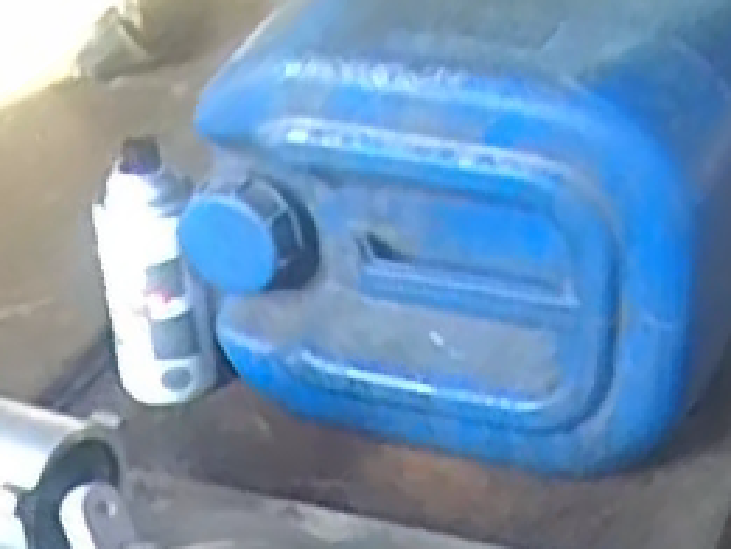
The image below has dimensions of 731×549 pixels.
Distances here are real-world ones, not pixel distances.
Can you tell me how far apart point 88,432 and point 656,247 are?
0.29 metres

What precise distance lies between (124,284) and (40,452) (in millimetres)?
221

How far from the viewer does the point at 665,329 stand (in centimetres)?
79.0

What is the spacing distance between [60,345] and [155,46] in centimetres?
46.0

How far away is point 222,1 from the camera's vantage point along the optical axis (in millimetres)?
1413

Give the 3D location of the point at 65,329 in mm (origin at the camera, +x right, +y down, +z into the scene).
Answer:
(-192, 35, 1014)

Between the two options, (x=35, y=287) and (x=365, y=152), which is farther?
(x=35, y=287)

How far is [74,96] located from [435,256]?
1.926 ft

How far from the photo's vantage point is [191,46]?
55.15 inches

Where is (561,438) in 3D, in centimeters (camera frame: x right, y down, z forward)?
(10.5, 8.8, 83.7)

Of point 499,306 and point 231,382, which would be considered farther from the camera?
point 231,382

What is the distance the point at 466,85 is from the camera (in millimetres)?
766

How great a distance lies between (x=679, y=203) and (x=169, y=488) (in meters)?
0.31

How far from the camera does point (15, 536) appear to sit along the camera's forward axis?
70.7 cm

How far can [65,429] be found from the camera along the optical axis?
732mm

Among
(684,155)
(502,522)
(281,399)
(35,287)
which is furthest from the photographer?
(35,287)

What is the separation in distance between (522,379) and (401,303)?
0.266ft

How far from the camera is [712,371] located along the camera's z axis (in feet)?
2.92

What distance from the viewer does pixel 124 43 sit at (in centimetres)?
137.9

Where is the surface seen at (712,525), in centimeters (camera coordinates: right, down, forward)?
(19.0, 13.7, 84.5)

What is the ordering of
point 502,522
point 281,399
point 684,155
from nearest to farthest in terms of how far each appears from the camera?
1. point 684,155
2. point 502,522
3. point 281,399

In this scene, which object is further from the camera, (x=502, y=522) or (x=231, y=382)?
(x=231, y=382)

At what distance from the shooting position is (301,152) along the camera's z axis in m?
0.81
